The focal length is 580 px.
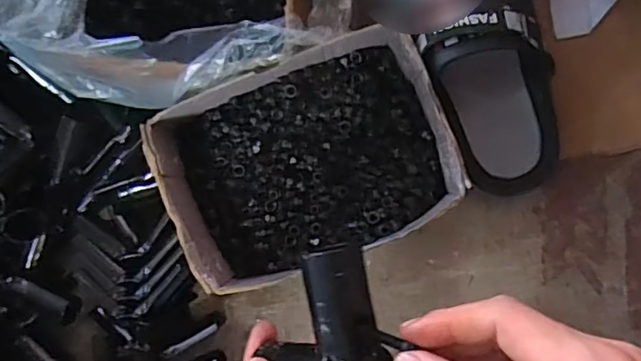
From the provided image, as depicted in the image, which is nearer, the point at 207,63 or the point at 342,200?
the point at 207,63

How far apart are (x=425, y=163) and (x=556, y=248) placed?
14.4 centimetres

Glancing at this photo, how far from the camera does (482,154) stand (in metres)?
0.483

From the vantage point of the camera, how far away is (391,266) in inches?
19.94

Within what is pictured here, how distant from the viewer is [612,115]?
0.497 metres

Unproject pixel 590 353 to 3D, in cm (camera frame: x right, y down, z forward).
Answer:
(9.9, 6.4, 21.4)

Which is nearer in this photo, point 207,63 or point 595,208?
point 207,63

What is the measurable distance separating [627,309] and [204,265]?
357mm

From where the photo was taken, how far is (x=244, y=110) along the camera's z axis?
464 mm

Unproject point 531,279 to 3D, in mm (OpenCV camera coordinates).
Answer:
(180, 85, 498)

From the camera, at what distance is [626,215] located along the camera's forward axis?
500 millimetres

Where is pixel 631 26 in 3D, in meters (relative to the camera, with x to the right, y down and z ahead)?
(0.263, -0.131, 0.494)

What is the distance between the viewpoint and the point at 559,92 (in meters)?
0.505

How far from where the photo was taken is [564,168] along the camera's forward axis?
500mm

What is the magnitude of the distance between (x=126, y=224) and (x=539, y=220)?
356 millimetres

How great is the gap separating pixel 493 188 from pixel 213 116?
0.783 feet

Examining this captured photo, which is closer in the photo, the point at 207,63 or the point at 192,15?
the point at 207,63

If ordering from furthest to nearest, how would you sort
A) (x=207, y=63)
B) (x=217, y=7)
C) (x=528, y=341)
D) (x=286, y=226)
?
(x=217, y=7) → (x=286, y=226) → (x=207, y=63) → (x=528, y=341)

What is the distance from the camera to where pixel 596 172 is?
1.638 feet

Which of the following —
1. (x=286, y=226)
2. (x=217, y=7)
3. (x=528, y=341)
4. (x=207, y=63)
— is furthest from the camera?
(x=217, y=7)

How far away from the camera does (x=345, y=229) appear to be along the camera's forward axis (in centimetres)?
46.4

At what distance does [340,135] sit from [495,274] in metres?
0.180

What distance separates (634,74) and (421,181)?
8.29 inches
